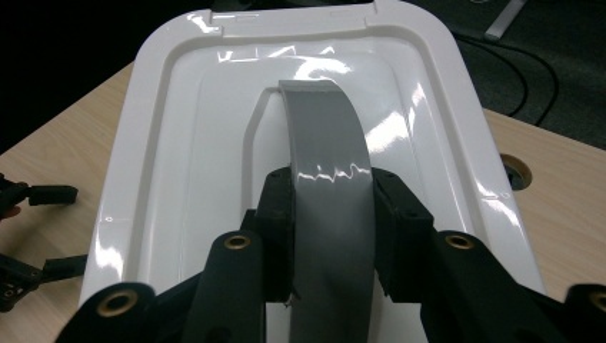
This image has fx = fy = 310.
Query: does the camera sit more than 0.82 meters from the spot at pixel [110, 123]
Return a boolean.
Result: false
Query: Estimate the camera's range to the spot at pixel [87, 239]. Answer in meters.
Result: Maybe 0.334 meters.
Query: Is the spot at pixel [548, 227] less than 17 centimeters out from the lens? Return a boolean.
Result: false
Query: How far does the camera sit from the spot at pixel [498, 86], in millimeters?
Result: Looks like 1294 millimeters.
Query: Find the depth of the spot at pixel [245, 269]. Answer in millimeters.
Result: The depth is 61 millimeters.
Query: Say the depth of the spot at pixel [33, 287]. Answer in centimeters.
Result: Close to 27.2 centimeters.
